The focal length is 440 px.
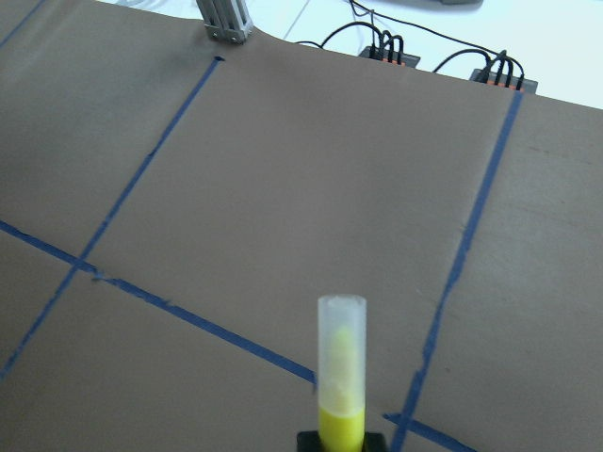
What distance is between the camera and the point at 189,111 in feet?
1.95

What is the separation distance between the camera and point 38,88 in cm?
66.5

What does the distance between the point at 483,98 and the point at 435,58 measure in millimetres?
207

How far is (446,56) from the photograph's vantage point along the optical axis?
2.286ft

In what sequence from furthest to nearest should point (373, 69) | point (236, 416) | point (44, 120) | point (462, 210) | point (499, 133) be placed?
point (44, 120)
point (373, 69)
point (499, 133)
point (462, 210)
point (236, 416)

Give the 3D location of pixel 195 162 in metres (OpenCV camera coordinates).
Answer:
(-0.136, -0.079, 0.552)

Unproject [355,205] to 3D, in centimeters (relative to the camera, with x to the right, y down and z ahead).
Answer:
(5.9, -2.1, 48.9)

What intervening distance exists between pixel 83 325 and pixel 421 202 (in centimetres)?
39.2

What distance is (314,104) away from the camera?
56.5cm

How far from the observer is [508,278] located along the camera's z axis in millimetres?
426

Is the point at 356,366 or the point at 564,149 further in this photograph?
the point at 564,149

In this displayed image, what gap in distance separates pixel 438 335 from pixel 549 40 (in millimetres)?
545

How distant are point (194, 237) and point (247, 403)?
0.632 feet

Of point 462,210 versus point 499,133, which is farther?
point 499,133

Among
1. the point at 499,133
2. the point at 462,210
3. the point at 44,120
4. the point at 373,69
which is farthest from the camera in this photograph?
the point at 44,120

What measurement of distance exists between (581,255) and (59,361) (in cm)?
54.2

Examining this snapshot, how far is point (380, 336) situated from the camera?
420 mm

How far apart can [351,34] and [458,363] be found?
0.58m

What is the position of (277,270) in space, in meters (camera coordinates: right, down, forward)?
(-0.027, 0.050, 0.468)

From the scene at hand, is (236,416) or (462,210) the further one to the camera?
(462,210)

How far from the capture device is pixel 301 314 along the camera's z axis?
0.44m

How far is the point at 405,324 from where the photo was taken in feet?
1.38

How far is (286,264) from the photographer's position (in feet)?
1.54
